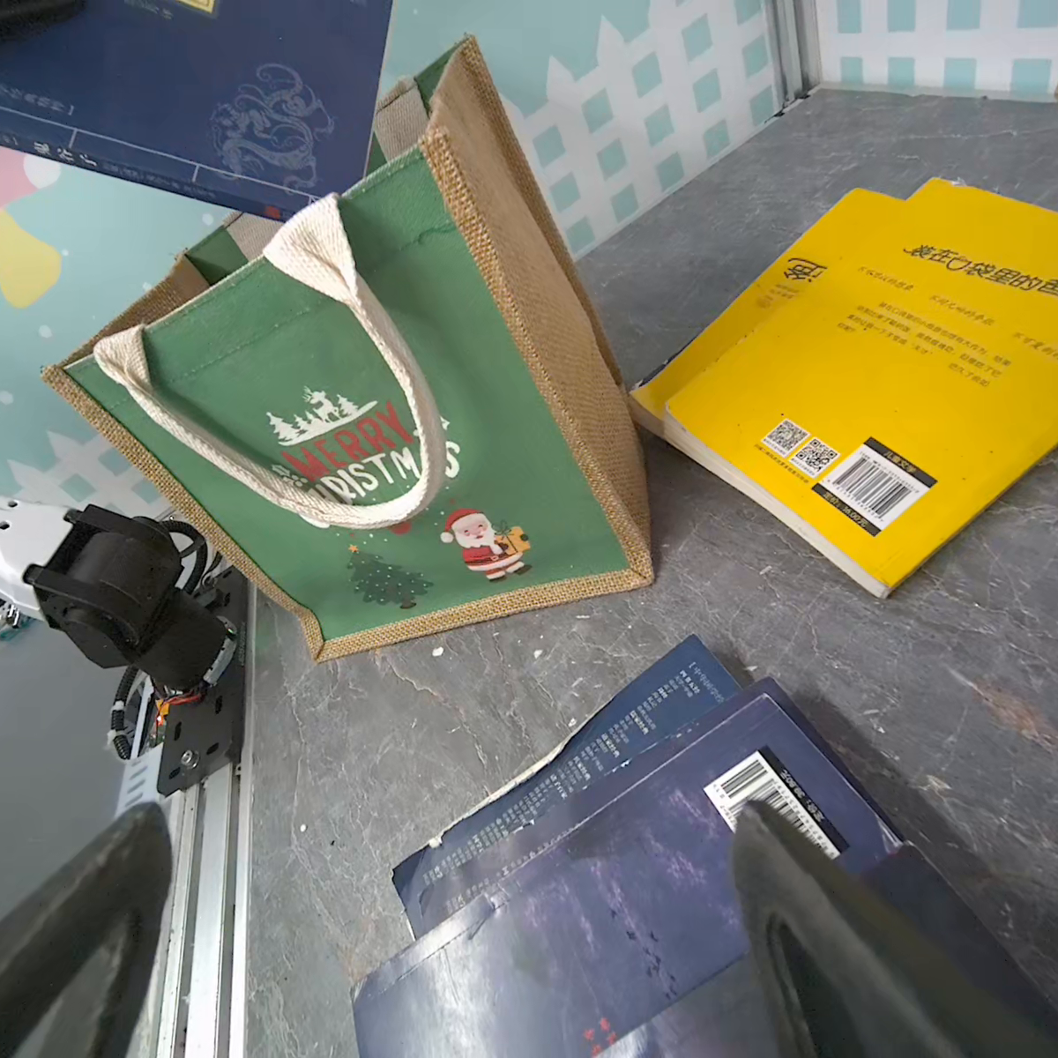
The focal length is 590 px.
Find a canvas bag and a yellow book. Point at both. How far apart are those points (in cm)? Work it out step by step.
Canvas bag: at (269, 383), depth: about 29.0 cm
Yellow book: at (992, 314), depth: about 29.9 cm
Gap in the image plane: about 36.5 cm
Depth gap = 29.9 - 29.0 = 0.9 cm
Straight-line distance = sqrt(gap in the image plane^2 + depth gap^2) = sqrt(36.5^2 + 0.9^2) = 36.5 cm
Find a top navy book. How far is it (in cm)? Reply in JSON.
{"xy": [216, 100], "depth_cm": 25.8}
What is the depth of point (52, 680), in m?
0.620
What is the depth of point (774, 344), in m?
0.339
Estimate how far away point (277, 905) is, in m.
0.333
